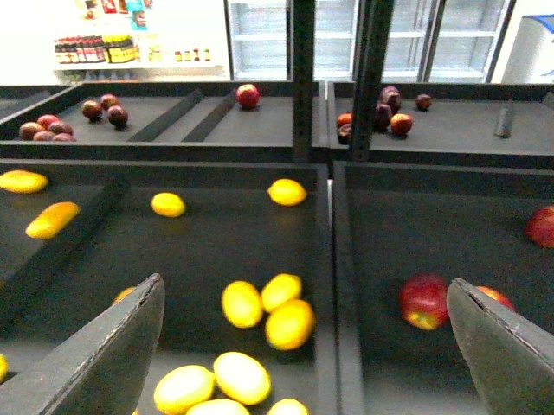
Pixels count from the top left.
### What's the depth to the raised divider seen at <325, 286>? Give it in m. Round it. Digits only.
0.56

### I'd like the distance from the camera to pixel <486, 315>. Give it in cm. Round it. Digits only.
8

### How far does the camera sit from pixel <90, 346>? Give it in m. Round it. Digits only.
0.07

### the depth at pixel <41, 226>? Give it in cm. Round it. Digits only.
75

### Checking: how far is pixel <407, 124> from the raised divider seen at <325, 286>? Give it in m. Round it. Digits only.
0.81

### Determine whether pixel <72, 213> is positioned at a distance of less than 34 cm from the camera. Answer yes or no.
no

